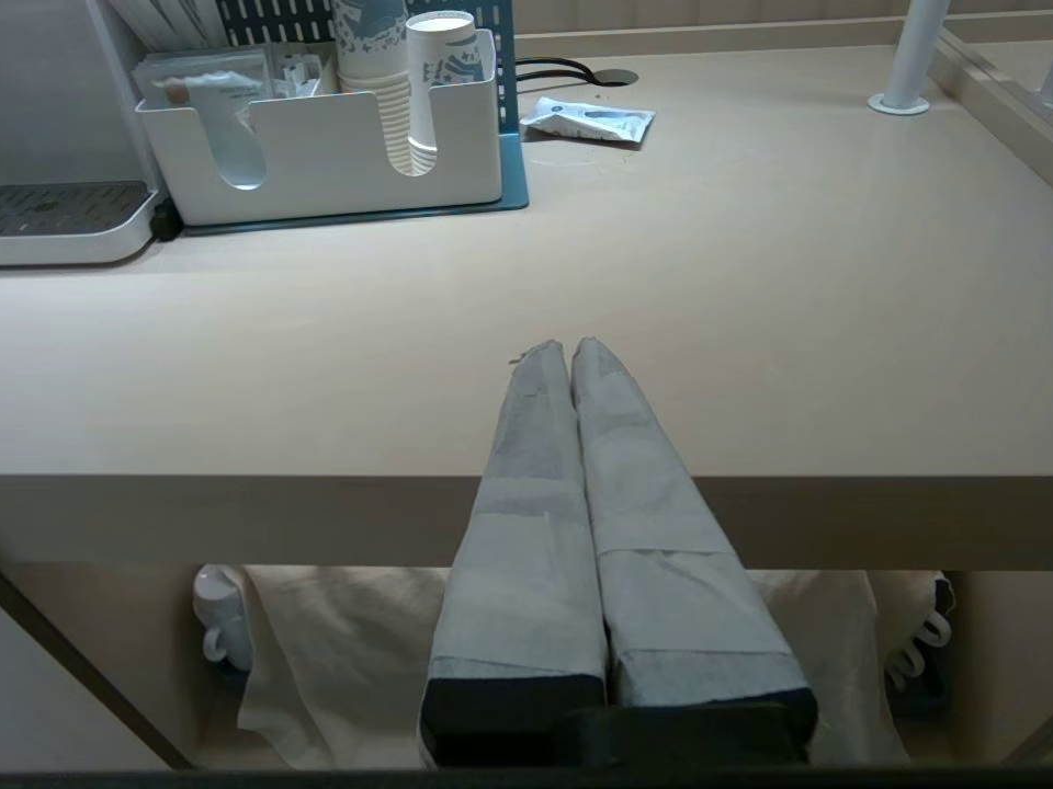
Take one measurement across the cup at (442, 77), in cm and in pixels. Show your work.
Actual size ≈ 5.9 cm
Endpoints: (410, 79), (486, 76)
Size in the image = √((486 - 410)² + (79 - 76)²) = 76 px
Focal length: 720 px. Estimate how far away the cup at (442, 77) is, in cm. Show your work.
Depth = focal length × actual size / size in the image = 720 × 5.9 / 76 = 55.9 cm
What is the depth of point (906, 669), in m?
0.741
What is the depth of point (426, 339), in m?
0.493
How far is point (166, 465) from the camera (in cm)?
42.2
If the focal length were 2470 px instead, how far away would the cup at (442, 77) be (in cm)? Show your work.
Depth = focal length × actual size / size in the image = 2470 × 5.9 / 76 = 191.8 cm
